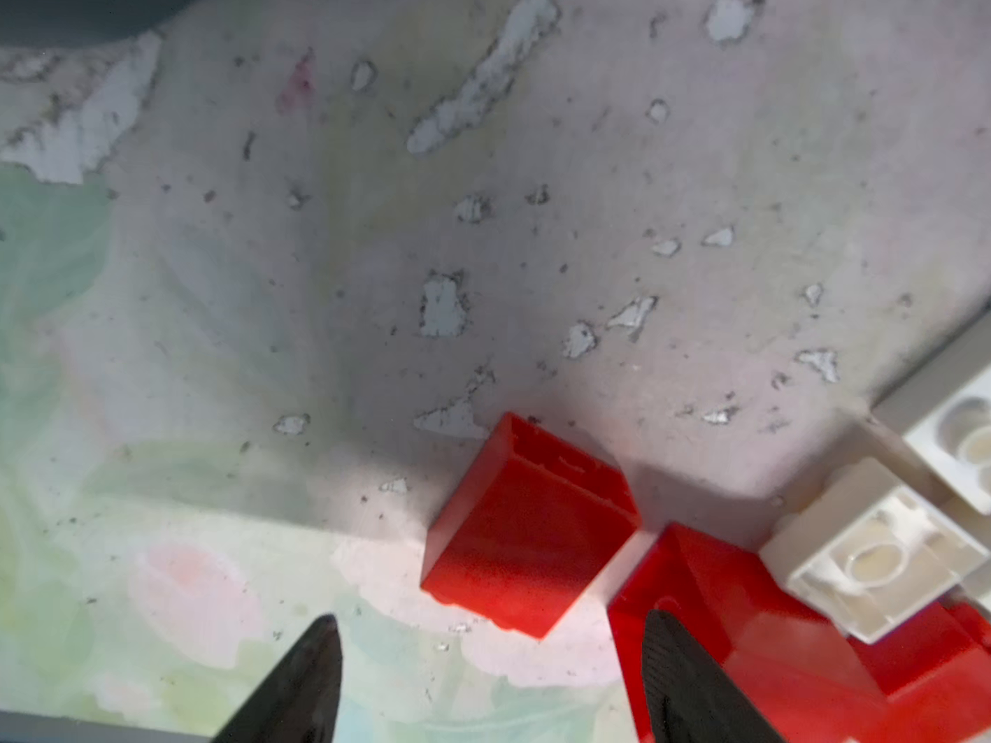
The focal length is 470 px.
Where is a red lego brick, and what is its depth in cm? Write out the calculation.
Location: (538, 517)
Endpoints: (478, 613), (583, 452)
Apparent span = sqrt((583 - 478)^2 + (613 - 452)^2) = 192 px
Real span: about 3.9 cm
Depth = focal length * real span / apparent span = 470 * 3.9 / 192 = 9.5 cm
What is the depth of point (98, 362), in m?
0.10
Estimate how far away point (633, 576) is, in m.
0.12
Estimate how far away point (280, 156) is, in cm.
8.1
